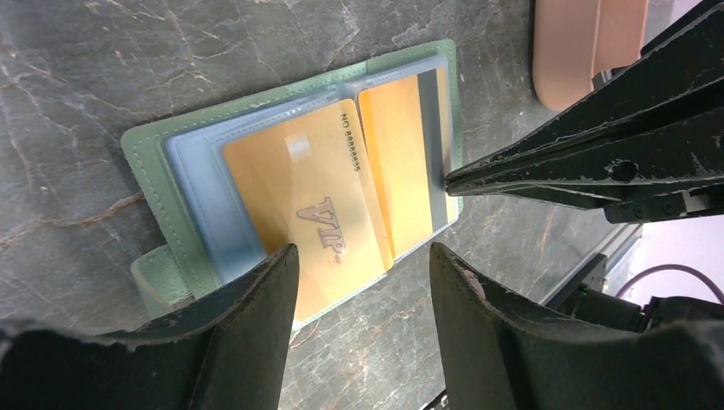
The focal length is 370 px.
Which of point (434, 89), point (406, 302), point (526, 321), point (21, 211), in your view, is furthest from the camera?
point (406, 302)

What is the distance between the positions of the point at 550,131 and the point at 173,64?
14.6 cm

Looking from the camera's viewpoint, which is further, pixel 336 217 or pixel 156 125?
pixel 336 217

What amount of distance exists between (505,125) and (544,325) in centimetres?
21.7

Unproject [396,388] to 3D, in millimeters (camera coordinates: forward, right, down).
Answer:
(240, 22, 119)

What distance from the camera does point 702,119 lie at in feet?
0.370

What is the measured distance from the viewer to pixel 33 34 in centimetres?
9.8

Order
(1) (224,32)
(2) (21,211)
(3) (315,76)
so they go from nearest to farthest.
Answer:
(2) (21,211) → (1) (224,32) → (3) (315,76)

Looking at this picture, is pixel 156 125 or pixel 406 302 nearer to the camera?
pixel 156 125

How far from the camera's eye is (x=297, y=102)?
0.138m

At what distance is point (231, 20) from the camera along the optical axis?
12.9cm

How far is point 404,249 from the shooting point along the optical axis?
193 mm

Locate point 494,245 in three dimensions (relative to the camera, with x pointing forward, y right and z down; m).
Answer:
(0.286, 0.102, 0.031)

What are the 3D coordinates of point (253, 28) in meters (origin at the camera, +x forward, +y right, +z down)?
(0.135, -0.039, -0.064)

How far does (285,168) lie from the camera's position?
0.140 meters

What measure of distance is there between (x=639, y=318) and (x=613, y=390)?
0.429m

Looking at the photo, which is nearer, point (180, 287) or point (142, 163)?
point (142, 163)

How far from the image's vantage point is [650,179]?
0.422ft

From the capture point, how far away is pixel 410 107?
171mm

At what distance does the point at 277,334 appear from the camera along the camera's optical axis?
111 millimetres

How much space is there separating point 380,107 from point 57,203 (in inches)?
4.63

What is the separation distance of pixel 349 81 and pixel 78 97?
0.093 m

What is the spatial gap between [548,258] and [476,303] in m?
0.323
